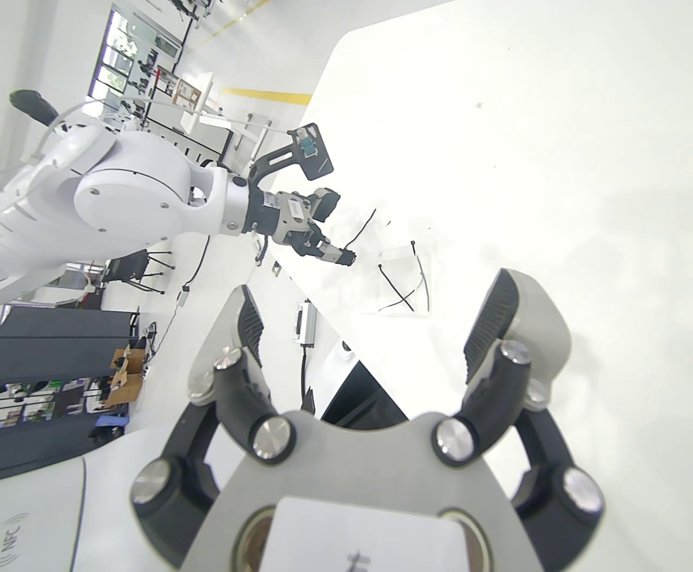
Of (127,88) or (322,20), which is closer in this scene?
(322,20)

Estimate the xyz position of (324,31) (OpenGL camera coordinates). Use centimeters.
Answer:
(-40.9, 222.4, -227.0)

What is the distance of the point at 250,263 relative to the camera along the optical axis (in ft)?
7.424

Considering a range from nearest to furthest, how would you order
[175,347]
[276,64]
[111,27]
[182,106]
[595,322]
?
[595,322] → [182,106] → [276,64] → [175,347] → [111,27]

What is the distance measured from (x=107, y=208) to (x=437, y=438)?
30.5 cm

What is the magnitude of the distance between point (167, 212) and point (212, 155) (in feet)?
12.495

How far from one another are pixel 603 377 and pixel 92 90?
23.941ft

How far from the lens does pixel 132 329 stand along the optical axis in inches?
161.53

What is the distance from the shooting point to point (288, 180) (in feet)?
2.181

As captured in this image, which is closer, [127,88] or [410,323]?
[410,323]

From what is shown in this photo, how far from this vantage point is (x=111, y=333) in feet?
12.700

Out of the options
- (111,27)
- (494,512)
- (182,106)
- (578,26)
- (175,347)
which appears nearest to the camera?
(494,512)

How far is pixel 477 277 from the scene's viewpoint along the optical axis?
0.298m

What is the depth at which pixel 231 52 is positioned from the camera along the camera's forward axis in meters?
3.893

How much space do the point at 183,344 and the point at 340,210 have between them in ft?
11.366

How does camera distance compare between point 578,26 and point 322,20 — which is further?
point 322,20

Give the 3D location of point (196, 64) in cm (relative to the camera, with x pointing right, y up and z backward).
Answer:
(-340.4, 404.5, -479.8)

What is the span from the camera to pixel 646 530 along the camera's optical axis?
179mm

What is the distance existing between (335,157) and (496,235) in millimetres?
396

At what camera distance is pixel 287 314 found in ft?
5.596

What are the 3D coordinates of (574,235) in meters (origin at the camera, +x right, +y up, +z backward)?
(0.212, 0.033, -0.246)

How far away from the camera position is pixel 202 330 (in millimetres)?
2645

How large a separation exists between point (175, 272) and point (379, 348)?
453.7 centimetres
